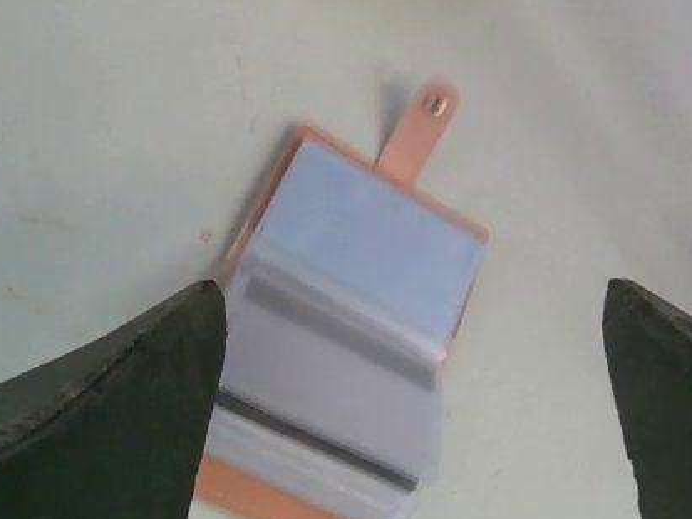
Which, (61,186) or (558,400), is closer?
(61,186)

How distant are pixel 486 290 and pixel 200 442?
227 mm

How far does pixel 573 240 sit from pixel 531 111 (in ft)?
0.268

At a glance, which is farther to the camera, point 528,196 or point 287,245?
point 528,196

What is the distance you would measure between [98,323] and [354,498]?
0.107 metres

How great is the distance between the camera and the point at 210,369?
0.468ft

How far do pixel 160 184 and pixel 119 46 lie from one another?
0.209 ft

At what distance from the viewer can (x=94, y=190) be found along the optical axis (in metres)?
0.275

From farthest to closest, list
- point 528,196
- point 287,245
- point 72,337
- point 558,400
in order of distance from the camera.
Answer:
point 528,196 → point 558,400 → point 287,245 → point 72,337

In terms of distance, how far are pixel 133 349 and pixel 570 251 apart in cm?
31.3

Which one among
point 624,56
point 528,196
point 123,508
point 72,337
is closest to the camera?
point 123,508

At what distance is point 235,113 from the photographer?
0.314 m

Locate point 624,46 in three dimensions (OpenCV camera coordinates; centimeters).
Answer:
(19.7, -15.2, 48.4)

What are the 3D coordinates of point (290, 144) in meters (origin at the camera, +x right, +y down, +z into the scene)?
(-0.024, -0.051, 0.320)

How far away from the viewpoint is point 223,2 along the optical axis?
13.11 inches

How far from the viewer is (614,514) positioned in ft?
1.087

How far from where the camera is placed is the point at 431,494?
29.3 cm

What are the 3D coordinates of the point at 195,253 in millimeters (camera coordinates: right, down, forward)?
(-57, -3, 284)

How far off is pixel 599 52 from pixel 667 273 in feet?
0.521

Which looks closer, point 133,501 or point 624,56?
point 133,501

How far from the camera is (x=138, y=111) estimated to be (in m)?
0.294

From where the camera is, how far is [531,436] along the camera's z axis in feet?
1.070

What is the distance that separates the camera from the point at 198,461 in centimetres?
13.7
